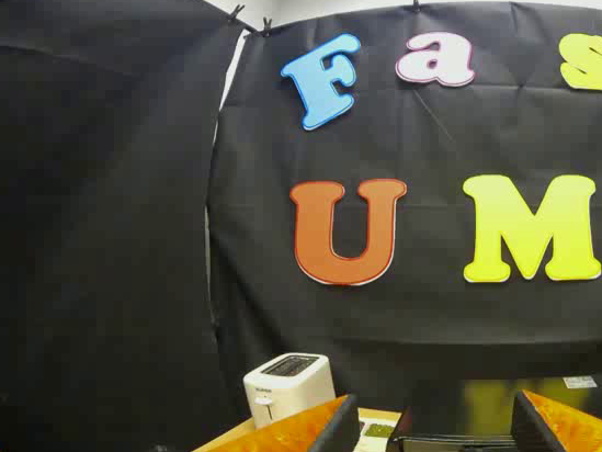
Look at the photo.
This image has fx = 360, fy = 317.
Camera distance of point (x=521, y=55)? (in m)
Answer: 0.724 meters
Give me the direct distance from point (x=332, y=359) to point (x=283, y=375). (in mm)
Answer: 257 millimeters
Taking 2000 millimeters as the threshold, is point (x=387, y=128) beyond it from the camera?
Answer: no
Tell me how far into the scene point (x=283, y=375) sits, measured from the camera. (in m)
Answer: 0.594 meters
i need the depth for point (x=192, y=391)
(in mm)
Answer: 889 millimeters
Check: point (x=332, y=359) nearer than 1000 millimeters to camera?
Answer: yes
